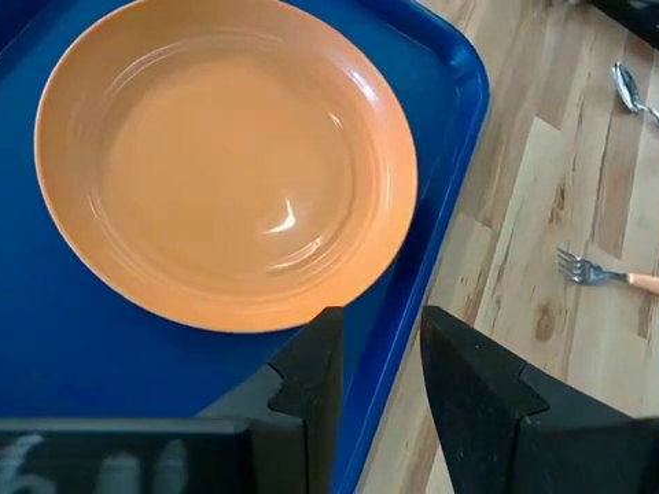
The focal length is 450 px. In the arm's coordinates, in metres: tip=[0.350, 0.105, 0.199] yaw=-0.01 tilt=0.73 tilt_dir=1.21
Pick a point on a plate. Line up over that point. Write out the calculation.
Plate: pixel (227, 157)
Going straight down, the gripper lands at: (271, 375)
Gap right in the image ≈ -0.042 m
Gap up in the image ≈ 0.152 m
Image right, in the arm's axes = (cos(yaw), sin(yaw)) = (cos(-0.01), sin(-0.01)) = (1.000, -0.010)
Image up, in the arm's axes = (-sin(yaw), cos(yaw)) = (0.010, 1.000)
Move = gap right * image right + gap up * image up = -0.042 * (1.000, -0.010) + 0.152 * (0.010, 1.000) = (-0.040, 0.152) m
Target = tip + move = (0.350, 0.105) + (-0.040, 0.152) = (0.310, 0.257) m
Distance to move = sqrt((-0.040)^2 + 0.152^2) = 0.157 m
Lined up before the move (within 0.02 m)? 0.157 >= 0.02, so no
